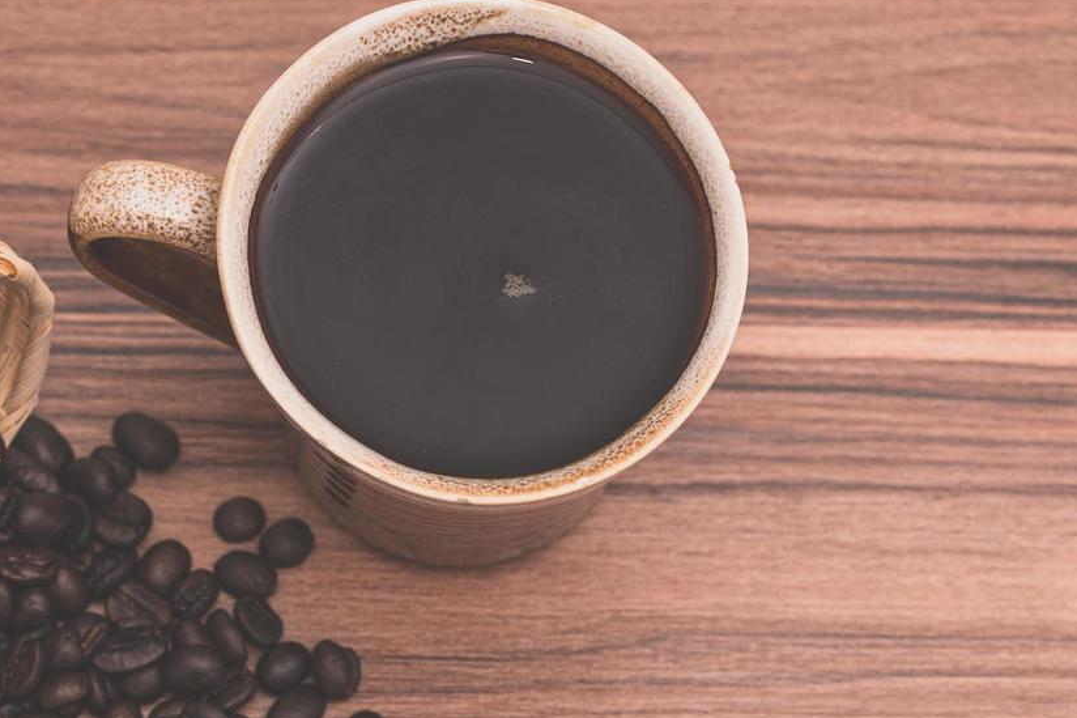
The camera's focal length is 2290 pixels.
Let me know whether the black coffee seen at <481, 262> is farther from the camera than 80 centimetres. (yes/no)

No.

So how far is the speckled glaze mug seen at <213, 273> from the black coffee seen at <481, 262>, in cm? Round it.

4 centimetres.

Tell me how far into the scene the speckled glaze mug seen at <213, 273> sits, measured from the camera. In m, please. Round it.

0.38 metres.

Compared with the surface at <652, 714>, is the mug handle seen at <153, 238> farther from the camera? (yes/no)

No.

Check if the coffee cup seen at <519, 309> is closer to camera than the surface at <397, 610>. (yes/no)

Yes.

